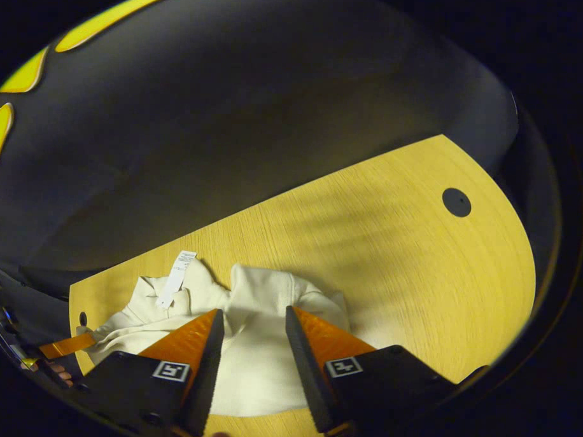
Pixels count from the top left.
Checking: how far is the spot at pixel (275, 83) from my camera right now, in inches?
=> approx. 6.5 inches
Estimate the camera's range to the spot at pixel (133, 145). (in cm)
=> approx. 15.8 centimeters
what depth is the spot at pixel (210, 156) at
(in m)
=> approx. 0.218 meters
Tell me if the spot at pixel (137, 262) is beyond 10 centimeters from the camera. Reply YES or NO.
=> YES
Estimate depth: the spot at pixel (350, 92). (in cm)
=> approx. 19.8 centimeters
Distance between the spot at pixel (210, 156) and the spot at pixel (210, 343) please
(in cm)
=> approx. 21.6 centimeters
